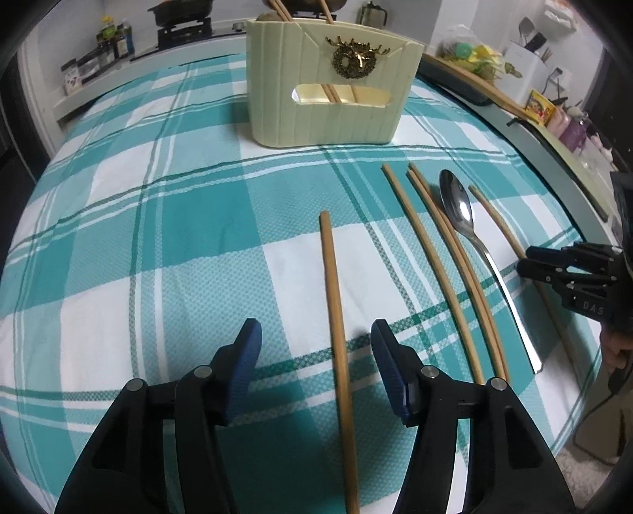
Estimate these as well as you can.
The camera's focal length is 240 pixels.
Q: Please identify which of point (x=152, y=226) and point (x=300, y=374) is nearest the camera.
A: point (x=300, y=374)
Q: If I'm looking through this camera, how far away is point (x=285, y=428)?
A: 103 mm
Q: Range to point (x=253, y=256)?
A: 151 mm
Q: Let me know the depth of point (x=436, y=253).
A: 164 mm
